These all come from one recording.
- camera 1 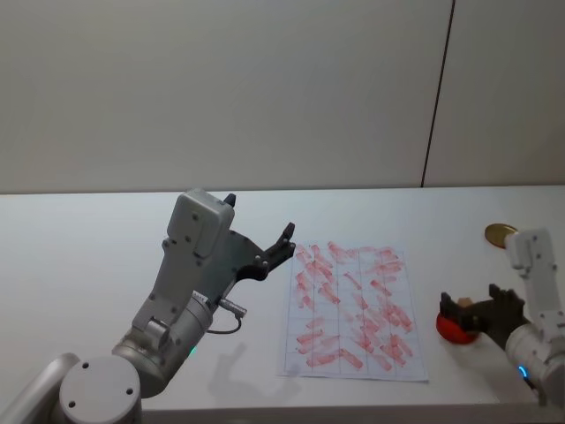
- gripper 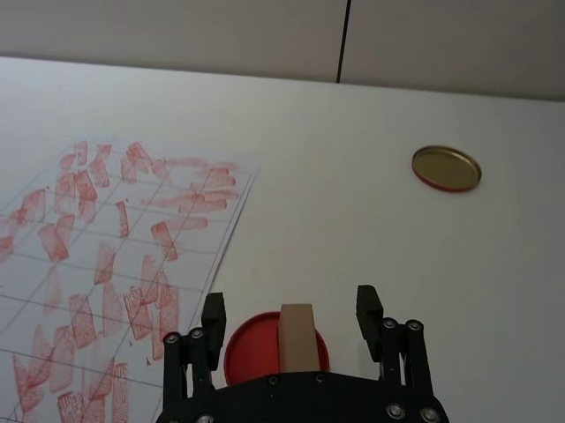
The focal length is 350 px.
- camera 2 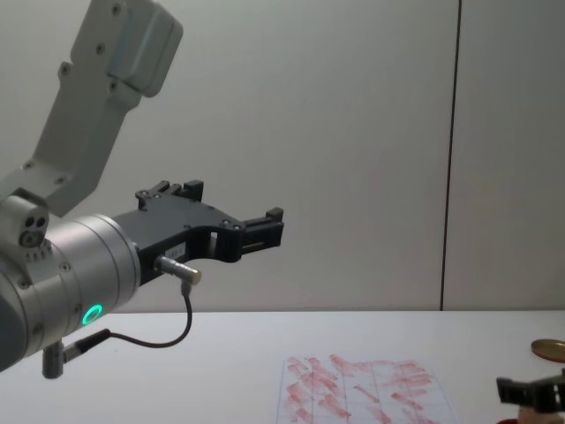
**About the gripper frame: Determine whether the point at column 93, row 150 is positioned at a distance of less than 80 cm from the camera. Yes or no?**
Yes

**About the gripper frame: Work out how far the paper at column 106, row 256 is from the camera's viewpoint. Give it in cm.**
~27.1 cm

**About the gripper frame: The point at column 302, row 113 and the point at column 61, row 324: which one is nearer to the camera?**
The point at column 61, row 324

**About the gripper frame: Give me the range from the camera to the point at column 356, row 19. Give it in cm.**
~39.0 cm

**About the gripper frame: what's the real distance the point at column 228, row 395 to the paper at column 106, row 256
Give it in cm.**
~20.6 cm

